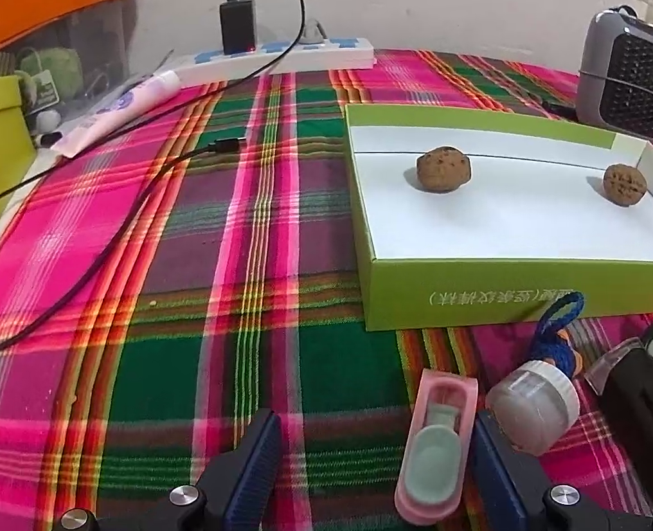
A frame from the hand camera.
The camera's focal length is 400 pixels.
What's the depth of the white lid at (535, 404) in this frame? 96 mm
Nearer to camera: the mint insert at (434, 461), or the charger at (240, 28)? the mint insert
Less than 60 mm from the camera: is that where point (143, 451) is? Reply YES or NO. NO
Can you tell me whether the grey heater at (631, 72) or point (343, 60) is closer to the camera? the grey heater at (631, 72)
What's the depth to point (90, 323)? 159 mm
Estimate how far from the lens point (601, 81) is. 271 mm
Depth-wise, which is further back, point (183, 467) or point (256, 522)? point (183, 467)
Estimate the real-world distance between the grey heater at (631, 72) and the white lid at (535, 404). 351 mm
